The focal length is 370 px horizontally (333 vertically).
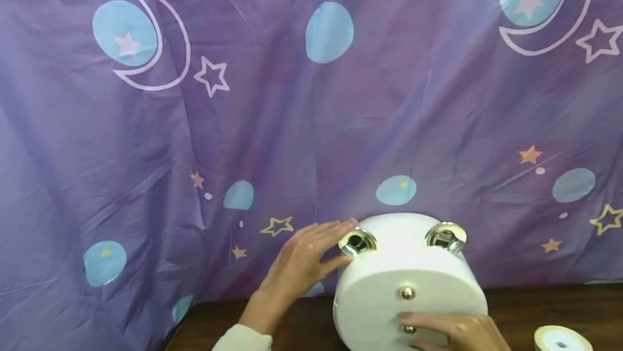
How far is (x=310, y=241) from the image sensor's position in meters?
0.533

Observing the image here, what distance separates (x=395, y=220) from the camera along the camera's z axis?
668mm

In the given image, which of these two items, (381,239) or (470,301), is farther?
(381,239)

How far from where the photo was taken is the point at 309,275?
53.3cm

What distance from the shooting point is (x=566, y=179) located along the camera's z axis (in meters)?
0.620

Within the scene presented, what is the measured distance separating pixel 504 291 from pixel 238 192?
24.86 inches

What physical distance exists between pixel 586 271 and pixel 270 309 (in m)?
0.642

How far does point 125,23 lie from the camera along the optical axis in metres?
0.504

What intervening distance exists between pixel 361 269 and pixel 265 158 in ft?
0.857

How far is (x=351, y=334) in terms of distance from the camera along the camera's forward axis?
0.588 metres

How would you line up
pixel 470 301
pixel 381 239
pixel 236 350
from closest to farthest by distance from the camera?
pixel 236 350, pixel 470 301, pixel 381 239

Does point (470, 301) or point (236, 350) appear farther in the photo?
point (470, 301)

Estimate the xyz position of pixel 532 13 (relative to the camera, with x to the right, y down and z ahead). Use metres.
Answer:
(0.300, -0.244, 0.487)

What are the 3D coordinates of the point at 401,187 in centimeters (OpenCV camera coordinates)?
(15.8, 2.4, 64.0)

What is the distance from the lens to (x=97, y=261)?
21.73 inches

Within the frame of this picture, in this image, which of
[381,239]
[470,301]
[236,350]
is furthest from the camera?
[381,239]

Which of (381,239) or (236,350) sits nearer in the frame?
(236,350)

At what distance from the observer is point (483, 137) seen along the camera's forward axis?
586mm

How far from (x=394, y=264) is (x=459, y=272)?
95mm

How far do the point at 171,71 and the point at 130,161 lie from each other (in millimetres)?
170

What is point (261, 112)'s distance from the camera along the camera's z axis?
59.0cm

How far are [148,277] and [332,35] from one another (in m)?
0.557

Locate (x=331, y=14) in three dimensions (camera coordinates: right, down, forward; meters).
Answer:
(0.027, -0.247, 0.500)
